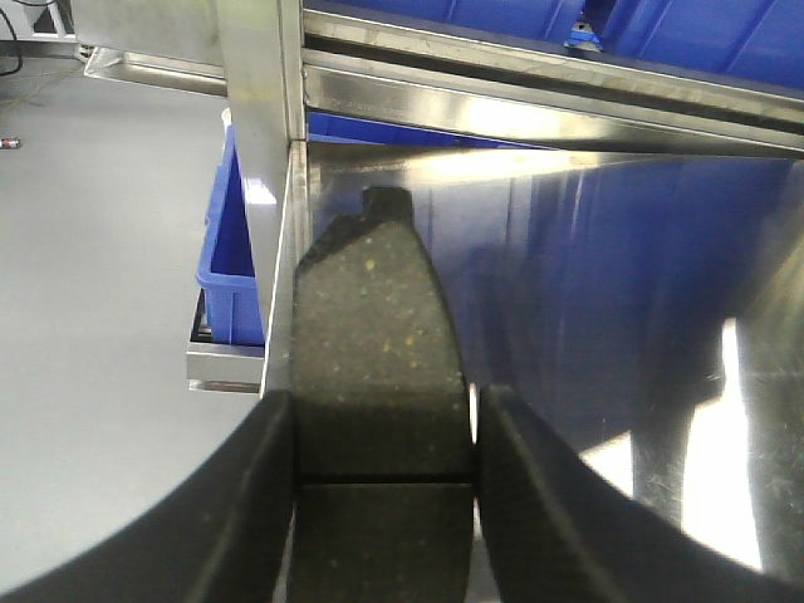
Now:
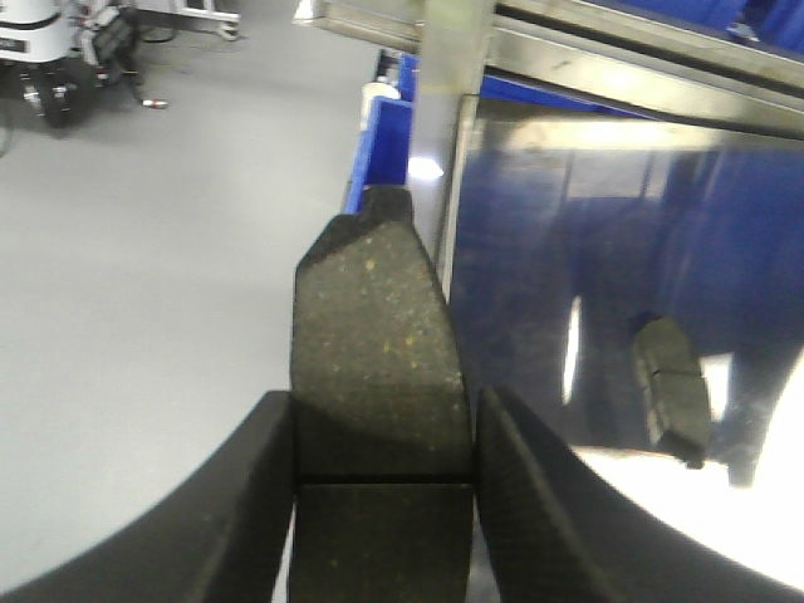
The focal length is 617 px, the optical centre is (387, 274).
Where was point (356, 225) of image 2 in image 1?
moved
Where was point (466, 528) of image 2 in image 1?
on the gripper
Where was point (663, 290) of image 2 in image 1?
[512, 360]
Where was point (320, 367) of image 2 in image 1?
moved
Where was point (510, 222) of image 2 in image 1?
hidden
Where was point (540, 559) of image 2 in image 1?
on the gripper
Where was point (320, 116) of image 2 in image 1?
[196, 138]
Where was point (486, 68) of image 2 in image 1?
[308, 109]
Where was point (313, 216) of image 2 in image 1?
[196, 250]
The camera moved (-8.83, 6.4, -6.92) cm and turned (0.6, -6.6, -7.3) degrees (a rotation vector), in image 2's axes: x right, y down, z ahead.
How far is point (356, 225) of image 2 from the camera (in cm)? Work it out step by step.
In image 1: it moved, so can't triangulate
Depth by eye ~ 13.4 cm
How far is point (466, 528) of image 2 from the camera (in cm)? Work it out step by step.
In image 1: it moves with the camera, so can't triangulate
Depth by eye ~ 11.4 cm
